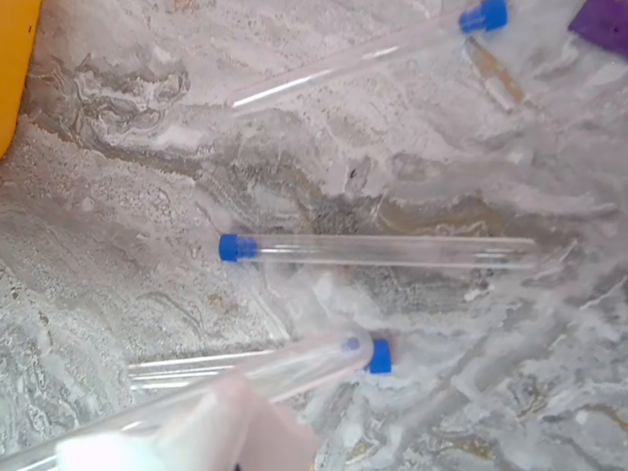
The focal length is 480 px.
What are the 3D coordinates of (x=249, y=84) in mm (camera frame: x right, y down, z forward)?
(-44, -93, 312)

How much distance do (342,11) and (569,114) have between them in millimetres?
134

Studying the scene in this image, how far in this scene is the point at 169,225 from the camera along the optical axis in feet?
0.999

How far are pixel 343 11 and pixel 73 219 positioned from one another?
0.225m

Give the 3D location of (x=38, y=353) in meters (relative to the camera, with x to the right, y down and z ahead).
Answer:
(-0.193, 0.078, 0.305)

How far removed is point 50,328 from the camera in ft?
1.006

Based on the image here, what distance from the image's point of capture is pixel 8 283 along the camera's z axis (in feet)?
1.053

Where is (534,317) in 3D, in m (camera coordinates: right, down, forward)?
(0.099, 0.035, 0.261)

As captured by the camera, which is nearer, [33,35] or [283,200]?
[283,200]

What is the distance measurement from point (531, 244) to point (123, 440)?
0.706ft

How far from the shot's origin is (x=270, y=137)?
0.303 metres

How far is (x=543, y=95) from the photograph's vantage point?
278 millimetres

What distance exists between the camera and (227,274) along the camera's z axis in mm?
291

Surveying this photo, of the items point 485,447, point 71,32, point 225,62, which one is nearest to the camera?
point 485,447

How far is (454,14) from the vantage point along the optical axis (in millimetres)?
292

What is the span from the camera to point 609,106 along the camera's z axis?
0.272 meters

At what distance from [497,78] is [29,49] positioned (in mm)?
339

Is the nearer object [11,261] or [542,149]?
[542,149]

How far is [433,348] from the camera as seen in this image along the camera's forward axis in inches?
10.42

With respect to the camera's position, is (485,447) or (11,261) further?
(11,261)

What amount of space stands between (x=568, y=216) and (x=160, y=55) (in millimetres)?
264

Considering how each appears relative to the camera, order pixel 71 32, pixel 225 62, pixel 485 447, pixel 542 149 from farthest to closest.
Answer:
pixel 71 32 → pixel 225 62 → pixel 542 149 → pixel 485 447

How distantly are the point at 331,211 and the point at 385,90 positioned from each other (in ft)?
0.238
